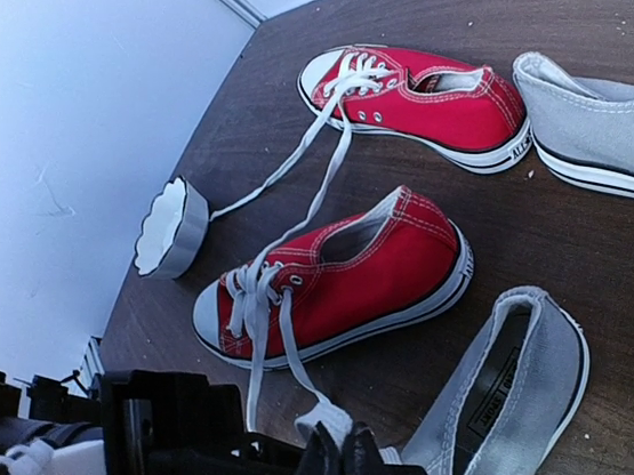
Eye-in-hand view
Q: If a vertical crop line were drawn between the red sneaker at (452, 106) and the grey shoe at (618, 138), which side, left or right, should you keep to retain the red sneaker?
A. right
B. left
A: B
Q: Reading the camera's view from left to right, is the gripper reached before the red sneaker?
A. no
B. yes
A: B
Q: Suppose a robot must pull the grey shoe, not push it, so it ends up further off-centre in the image. Which side of the grey shoe should the gripper hold, left or right?
A. right
B. left
A: A
